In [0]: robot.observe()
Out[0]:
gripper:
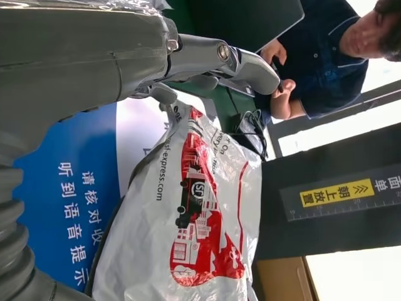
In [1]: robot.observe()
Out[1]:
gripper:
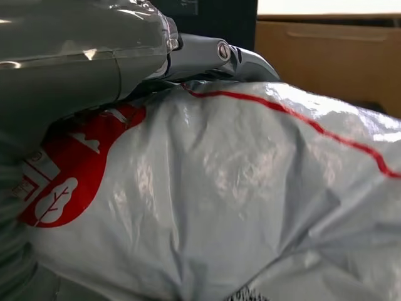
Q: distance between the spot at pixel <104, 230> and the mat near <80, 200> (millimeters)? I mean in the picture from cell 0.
37
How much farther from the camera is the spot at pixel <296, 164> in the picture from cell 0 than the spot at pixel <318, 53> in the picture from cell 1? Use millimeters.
89
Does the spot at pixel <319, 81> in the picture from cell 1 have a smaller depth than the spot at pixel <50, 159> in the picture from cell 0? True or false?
false
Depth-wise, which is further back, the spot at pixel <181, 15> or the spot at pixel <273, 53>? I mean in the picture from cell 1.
spot at pixel <273, 53>
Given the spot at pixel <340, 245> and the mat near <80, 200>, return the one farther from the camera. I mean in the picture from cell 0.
spot at pixel <340, 245>
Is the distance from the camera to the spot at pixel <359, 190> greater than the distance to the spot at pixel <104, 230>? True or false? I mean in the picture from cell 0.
true
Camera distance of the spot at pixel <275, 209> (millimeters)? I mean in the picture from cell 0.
423
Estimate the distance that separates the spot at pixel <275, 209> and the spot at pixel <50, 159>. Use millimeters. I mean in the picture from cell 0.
322
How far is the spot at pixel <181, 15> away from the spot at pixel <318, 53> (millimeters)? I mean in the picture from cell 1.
170
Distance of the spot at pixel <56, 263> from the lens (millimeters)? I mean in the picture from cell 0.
214
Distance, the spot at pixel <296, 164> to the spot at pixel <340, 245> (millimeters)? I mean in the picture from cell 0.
128
